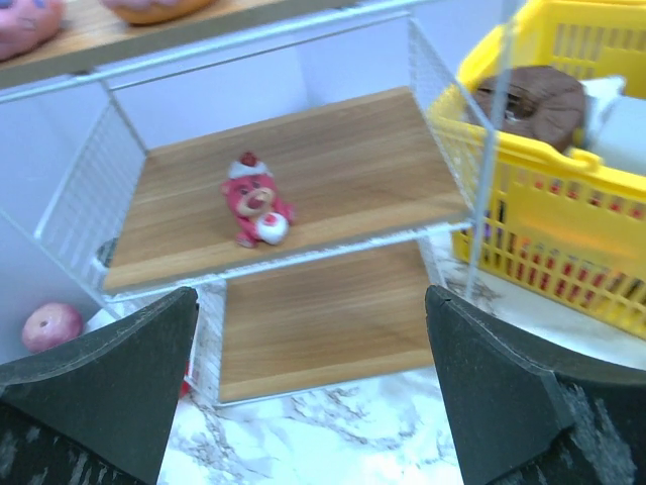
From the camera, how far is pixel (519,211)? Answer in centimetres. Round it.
It's roughly 41 cm from the lens.

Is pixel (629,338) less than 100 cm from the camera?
Yep

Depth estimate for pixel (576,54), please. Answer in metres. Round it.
0.53 m or so.

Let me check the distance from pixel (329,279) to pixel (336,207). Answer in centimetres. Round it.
The distance is about 26 cm.

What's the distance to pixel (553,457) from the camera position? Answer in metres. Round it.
About 0.07 m.

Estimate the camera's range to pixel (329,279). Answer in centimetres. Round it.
Roughly 57 cm.

